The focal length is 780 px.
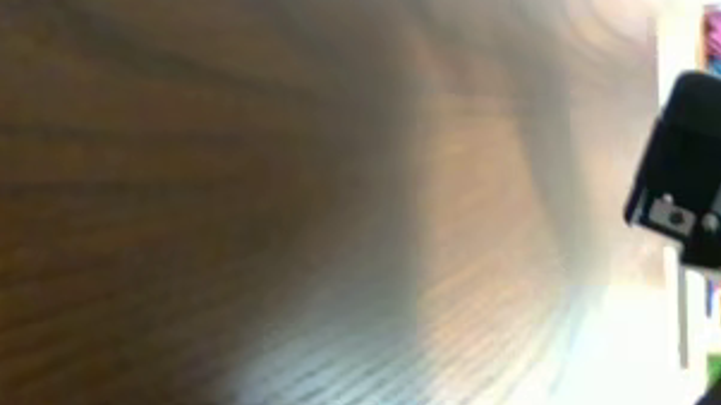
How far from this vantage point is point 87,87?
177 mm

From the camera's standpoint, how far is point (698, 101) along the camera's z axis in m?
0.266

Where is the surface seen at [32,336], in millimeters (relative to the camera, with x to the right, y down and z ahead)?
(-66, 27, 162)

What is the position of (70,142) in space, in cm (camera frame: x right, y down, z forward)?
(-6.2, -1.3, 17.2)

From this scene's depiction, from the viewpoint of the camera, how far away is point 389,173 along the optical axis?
11.75 inches

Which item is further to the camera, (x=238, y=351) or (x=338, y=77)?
(x=338, y=77)

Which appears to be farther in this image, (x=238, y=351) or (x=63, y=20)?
(x=238, y=351)

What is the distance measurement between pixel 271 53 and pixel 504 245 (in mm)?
214

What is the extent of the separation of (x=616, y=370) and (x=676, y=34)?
0.578 m

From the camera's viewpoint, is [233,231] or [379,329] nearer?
[233,231]

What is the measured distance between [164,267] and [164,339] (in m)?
0.018

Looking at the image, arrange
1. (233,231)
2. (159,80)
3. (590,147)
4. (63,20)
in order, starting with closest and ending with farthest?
1. (63,20)
2. (159,80)
3. (233,231)
4. (590,147)

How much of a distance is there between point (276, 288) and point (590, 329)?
1.310 feet

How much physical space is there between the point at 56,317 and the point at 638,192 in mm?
212

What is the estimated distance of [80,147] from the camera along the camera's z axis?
0.573 ft

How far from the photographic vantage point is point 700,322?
49.37 inches

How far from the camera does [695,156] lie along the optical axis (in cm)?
26.9

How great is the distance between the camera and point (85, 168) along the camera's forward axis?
175mm

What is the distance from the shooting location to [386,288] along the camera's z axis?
0.964 ft

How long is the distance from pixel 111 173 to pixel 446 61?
0.663 ft

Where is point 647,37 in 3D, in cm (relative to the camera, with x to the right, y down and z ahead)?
(31.6, -18.1, 83.4)

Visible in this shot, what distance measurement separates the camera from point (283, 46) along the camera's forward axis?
0.241 m

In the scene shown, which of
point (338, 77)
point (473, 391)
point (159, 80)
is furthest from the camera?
point (473, 391)
